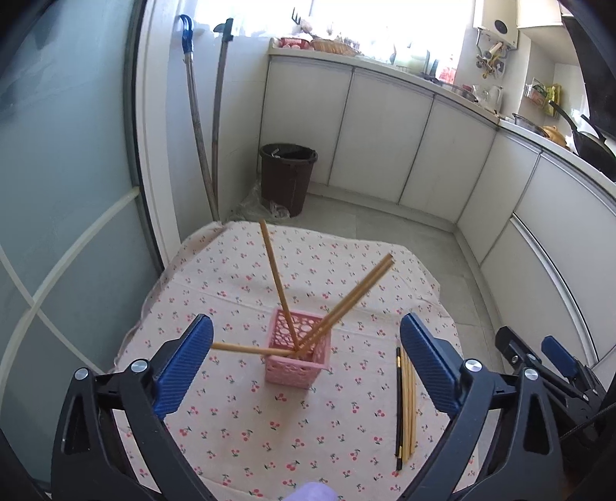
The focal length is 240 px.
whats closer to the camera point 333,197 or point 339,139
Point 339,139
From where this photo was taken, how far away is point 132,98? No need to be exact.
8 inches
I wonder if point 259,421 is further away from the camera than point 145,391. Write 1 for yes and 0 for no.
1
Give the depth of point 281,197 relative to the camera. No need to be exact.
40 inches
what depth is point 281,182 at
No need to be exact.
38 inches
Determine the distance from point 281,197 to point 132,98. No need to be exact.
32 inches
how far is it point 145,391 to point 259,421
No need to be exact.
11 inches
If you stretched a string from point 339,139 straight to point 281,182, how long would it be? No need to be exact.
15 inches
